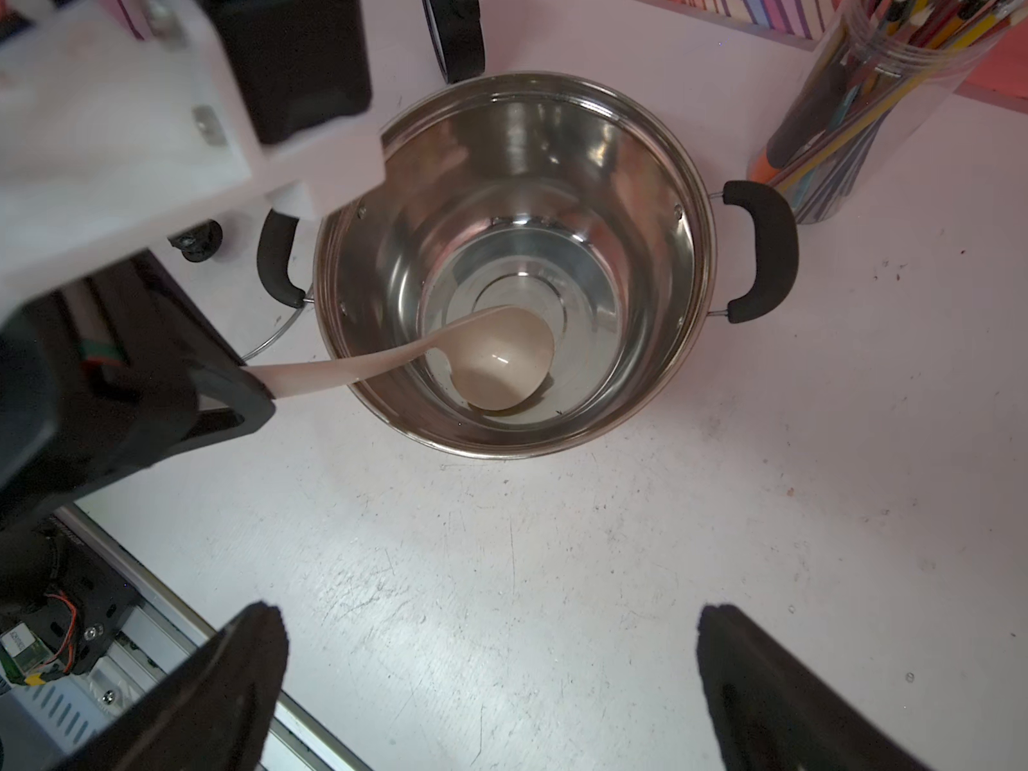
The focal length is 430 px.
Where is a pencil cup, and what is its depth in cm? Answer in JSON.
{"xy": [877, 81], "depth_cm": 26.7}
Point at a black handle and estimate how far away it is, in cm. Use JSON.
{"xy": [770, 212], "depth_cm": 25.8}
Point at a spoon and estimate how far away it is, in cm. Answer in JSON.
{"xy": [496, 344], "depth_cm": 35.8}
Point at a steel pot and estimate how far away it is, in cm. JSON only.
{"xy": [539, 204], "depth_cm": 39.6}
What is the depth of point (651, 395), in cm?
24.7
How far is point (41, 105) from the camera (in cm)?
7.7
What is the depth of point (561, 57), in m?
0.467
